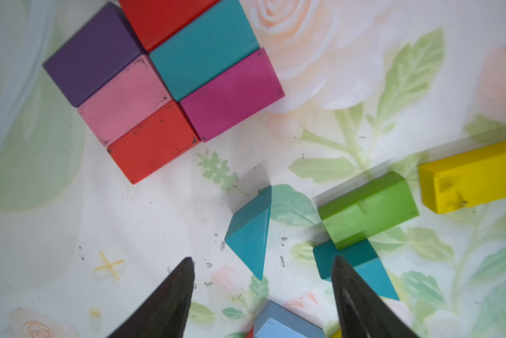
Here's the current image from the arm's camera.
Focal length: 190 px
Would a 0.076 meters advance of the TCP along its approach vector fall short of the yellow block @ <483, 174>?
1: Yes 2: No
2
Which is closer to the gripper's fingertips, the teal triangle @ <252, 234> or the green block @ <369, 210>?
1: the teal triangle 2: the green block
1
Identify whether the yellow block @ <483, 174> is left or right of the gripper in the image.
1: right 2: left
1
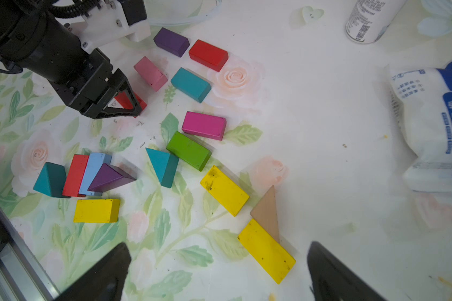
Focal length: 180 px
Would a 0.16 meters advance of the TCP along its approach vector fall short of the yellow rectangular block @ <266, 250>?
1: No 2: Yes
1
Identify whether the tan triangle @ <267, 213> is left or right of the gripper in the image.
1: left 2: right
2
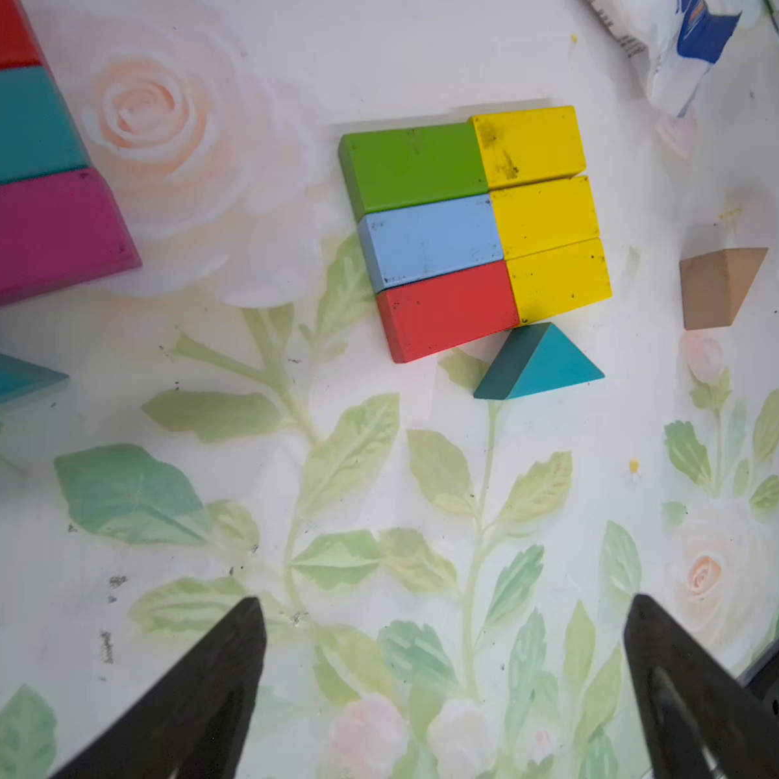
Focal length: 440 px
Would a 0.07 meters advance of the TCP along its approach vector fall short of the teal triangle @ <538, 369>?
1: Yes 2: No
1
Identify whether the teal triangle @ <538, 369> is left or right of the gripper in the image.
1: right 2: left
1
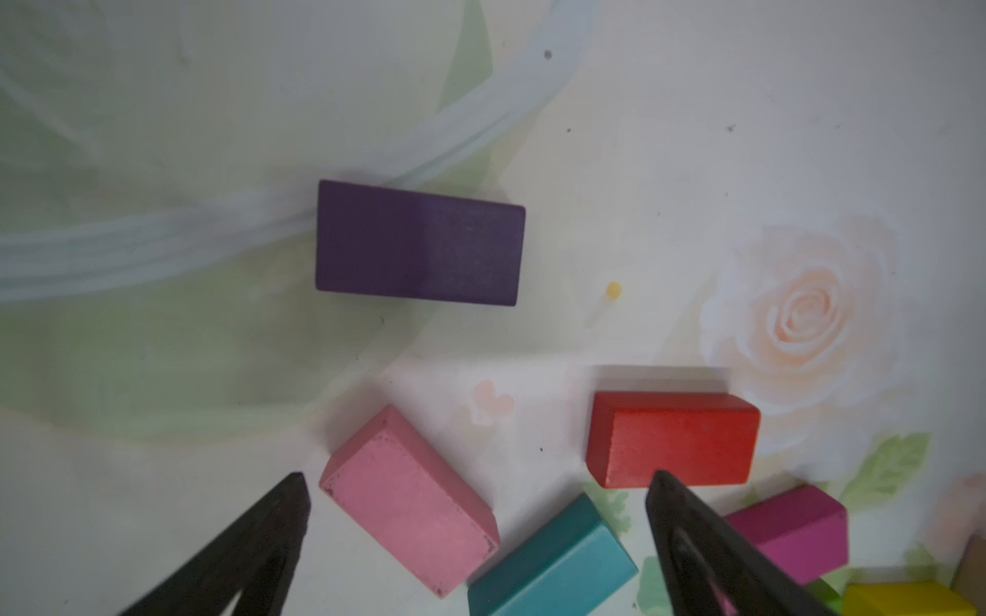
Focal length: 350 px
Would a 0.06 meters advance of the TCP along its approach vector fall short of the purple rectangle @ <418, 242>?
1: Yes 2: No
2
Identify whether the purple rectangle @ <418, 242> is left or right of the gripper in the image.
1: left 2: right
1
